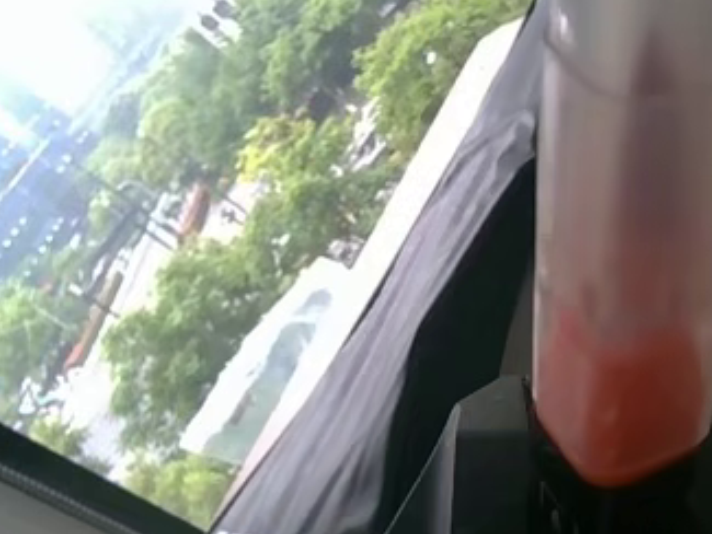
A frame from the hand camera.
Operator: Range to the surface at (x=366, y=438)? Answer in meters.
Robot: 0.410
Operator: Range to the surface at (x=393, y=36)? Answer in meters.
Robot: 1.146
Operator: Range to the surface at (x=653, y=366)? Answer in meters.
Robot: 0.059
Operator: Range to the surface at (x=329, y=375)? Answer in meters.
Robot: 0.519
